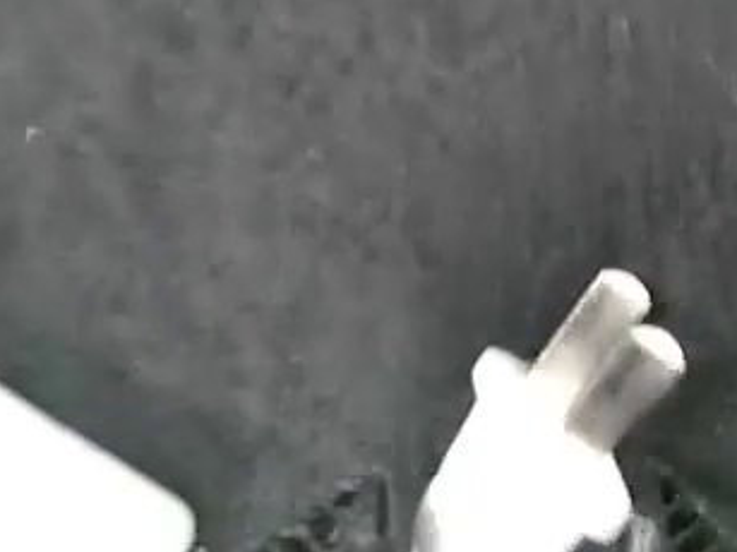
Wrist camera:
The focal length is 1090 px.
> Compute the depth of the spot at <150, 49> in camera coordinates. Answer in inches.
The spot at <150, 49> sits about 4.7 inches away.
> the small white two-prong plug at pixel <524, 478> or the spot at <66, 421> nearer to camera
The small white two-prong plug at pixel <524, 478> is in front.
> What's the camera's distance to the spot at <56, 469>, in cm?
It's roughly 12.7 centimetres from the lens.
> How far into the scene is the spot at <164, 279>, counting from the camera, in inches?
That's 4.9 inches.
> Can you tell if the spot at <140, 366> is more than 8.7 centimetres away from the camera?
Yes
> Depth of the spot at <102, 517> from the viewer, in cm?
It's 12.6 centimetres away.
